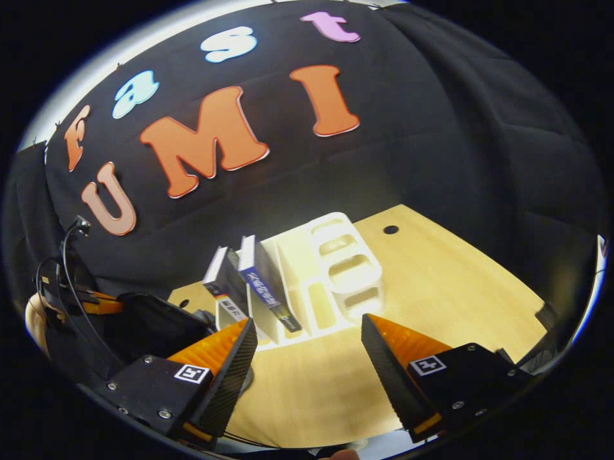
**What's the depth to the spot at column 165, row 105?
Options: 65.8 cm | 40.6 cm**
40.6 cm

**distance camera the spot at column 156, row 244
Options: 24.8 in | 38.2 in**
24.8 in

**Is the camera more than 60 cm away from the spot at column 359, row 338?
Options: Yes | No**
No

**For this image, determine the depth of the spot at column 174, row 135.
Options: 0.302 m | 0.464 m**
0.464 m

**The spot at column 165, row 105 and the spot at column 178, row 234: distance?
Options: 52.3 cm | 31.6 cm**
52.3 cm

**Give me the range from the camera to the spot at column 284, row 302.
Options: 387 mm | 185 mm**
387 mm

